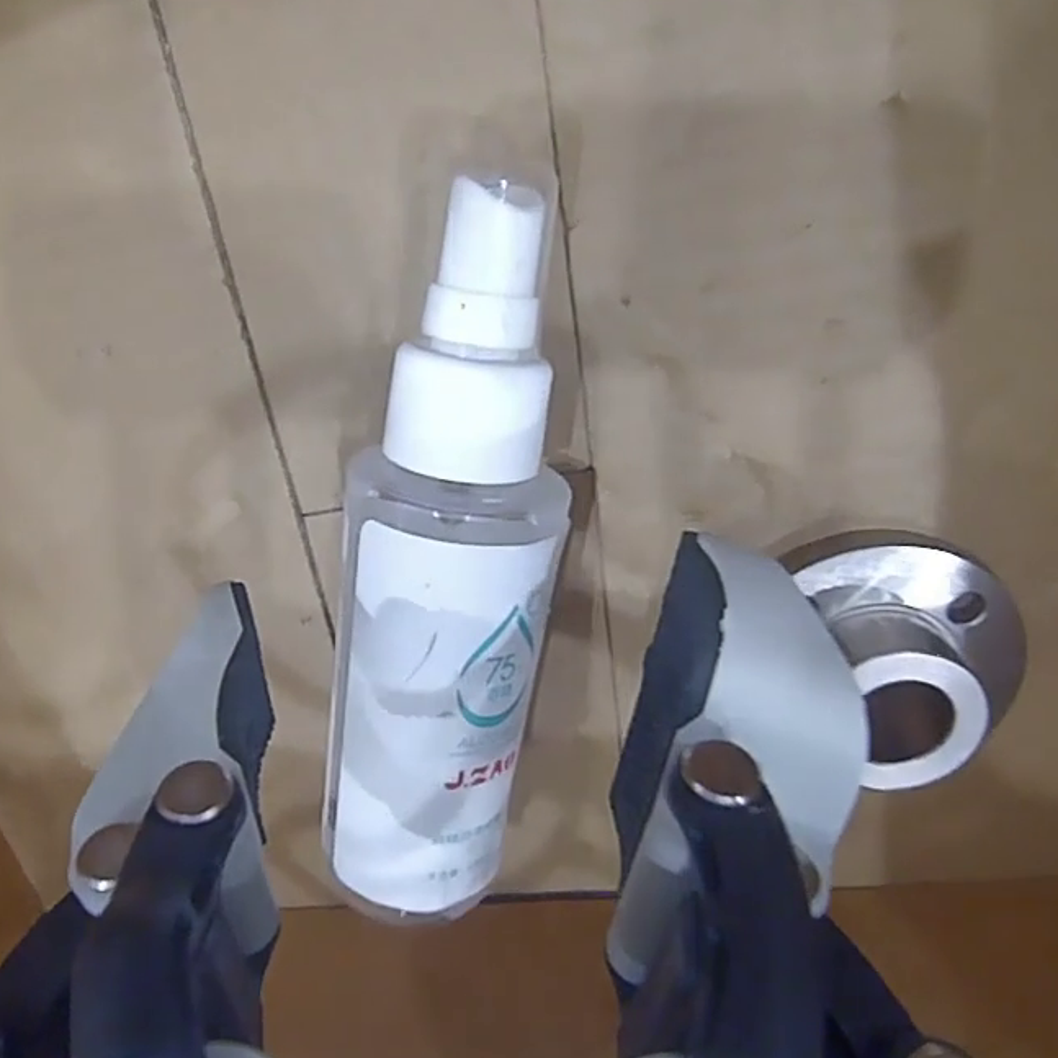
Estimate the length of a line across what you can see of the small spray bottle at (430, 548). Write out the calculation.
Physical size ≈ 3.1 cm
Endpoints: (345, 543), (558, 556)
Size in pixels = sqrt((558 - 345)^2 + (556 - 543)^2) = 213 px
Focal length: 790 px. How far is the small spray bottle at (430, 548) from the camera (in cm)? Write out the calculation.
Distance from the camera = focal length * physical size / size in pixels = 790 * 3.1 / 213 = 11.5 cm
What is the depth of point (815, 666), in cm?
9.6
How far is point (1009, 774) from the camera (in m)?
0.160
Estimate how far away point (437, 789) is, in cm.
12.5
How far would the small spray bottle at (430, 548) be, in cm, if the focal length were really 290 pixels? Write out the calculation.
Distance from the camera = focal length * physical size / size in pixels = 290 * 3.1 / 213 = 4.2 cm
